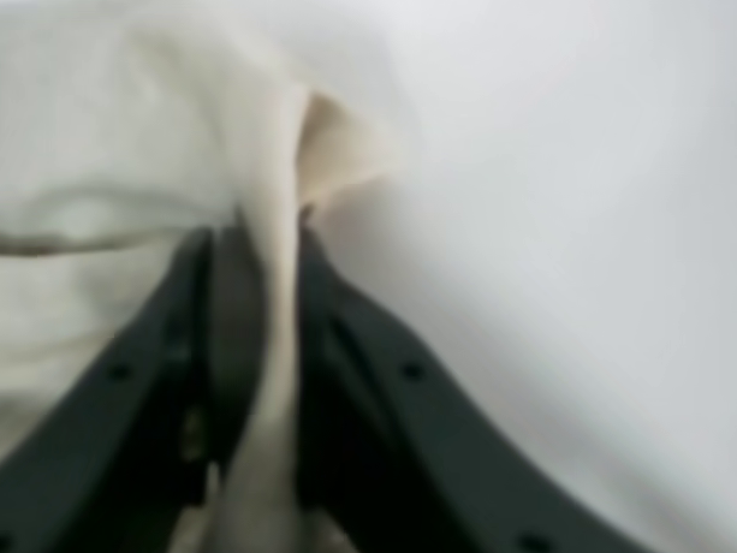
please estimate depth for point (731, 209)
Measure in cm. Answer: about 10.9 centimetres
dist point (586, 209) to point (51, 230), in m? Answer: about 0.113 metres
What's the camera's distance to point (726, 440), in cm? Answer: about 10.7 centimetres
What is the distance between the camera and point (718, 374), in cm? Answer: about 10.8 centimetres
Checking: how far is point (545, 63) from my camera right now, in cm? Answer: about 11.9 centimetres
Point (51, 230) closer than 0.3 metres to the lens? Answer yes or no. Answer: yes
